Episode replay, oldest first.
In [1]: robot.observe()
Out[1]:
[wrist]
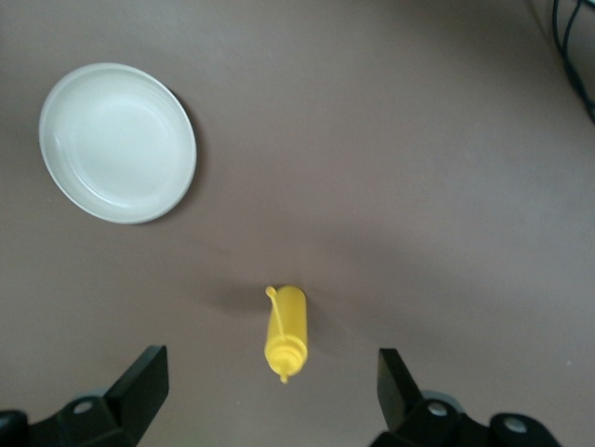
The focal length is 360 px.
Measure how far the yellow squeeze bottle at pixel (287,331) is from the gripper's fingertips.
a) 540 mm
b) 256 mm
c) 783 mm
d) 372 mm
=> b)
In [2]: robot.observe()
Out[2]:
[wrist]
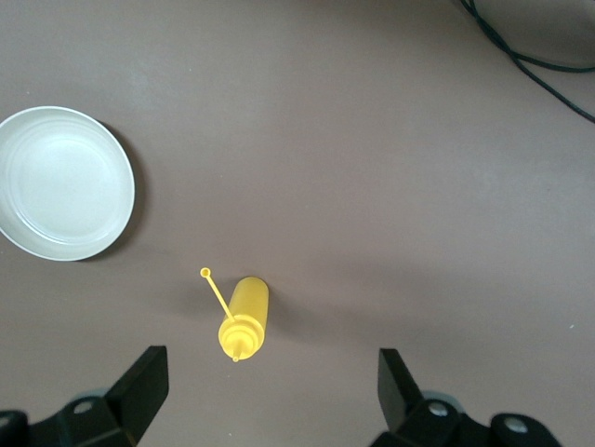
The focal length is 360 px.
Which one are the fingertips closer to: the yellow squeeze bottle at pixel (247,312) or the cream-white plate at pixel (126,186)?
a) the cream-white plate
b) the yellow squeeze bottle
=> b)
